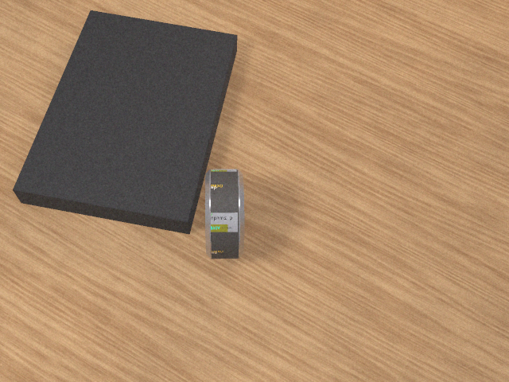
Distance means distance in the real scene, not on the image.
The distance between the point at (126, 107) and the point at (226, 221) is 8 inches.
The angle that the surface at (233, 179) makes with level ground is 22°.
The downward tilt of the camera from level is 61°.
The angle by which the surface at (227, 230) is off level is 47°.
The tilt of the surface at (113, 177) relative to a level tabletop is 0°.
